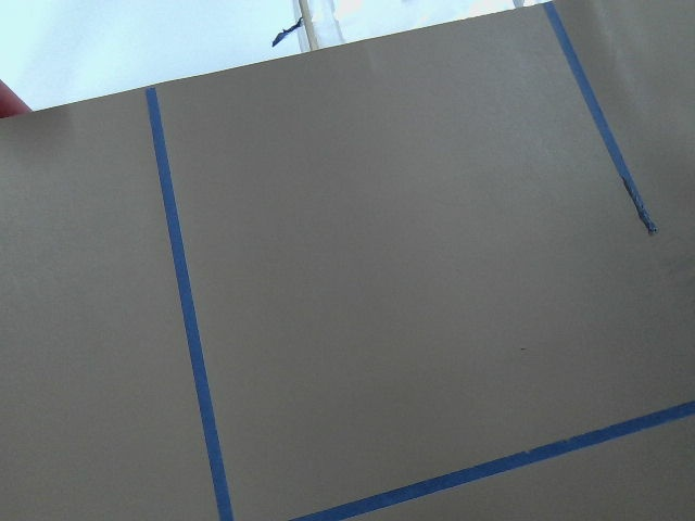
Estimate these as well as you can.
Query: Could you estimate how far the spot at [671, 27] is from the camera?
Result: ~50 cm.
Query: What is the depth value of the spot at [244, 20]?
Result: ~62 cm.
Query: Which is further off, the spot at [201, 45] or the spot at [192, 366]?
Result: The spot at [201, 45].
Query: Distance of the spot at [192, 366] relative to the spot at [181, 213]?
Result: ~13 cm.
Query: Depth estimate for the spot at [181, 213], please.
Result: ~44 cm.
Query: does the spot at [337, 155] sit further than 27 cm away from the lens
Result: Yes.
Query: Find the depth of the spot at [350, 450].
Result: ~39 cm.
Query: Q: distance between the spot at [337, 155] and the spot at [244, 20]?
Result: ~28 cm.
